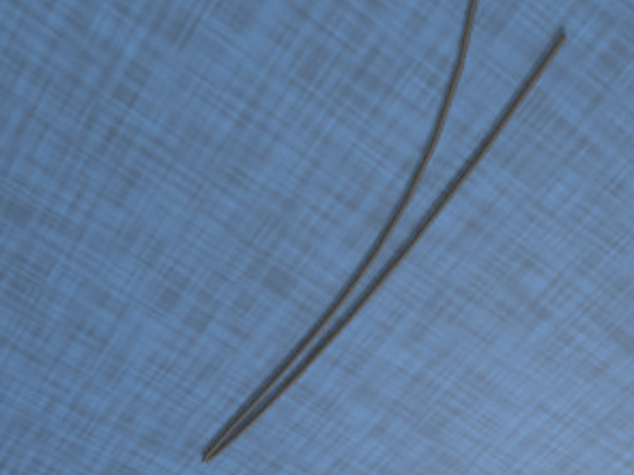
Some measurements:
Give me the depth of pixel (74,162). Use inches.
Answer: 12.5 inches
Estimate the true distance between pixel (1,82) and pixel (428,84). Use inches.
Answer: 7.5 inches
Of pixel (278,445) and pixel (611,314), is the latter farther from the camera?
Answer: no
depth of pixel (428,84)
Use inches.
Answer: 11.0 inches
What depth would a depth sensor at the camera report for pixel (1,82) (inches)?
Answer: 12.0 inches
